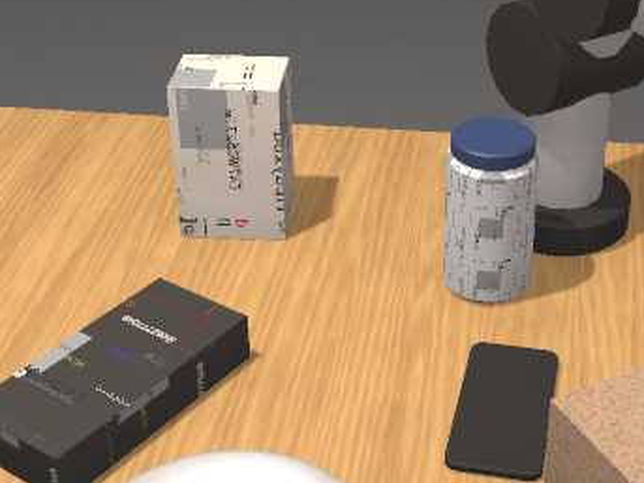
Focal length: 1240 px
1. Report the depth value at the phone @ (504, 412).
35.7 inches
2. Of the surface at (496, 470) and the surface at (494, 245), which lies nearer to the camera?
the surface at (496, 470)
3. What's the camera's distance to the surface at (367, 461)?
34.7 inches
